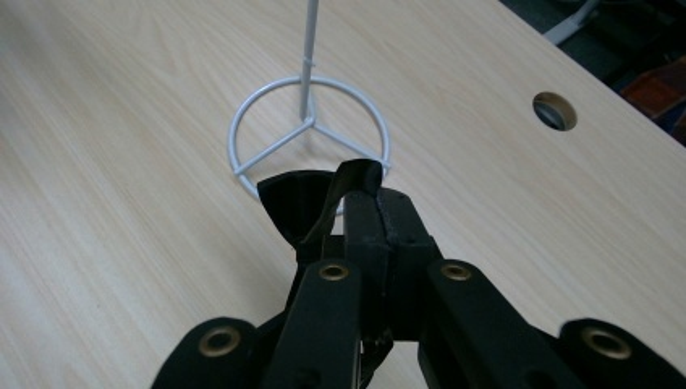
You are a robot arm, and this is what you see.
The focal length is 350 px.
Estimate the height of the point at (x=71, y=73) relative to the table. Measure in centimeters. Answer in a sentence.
Its height is 0.0 centimeters.
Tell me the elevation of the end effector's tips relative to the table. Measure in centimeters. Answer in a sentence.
The drop is 15.7 centimeters.
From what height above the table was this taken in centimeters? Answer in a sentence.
The camera is at 26.0 centimeters.
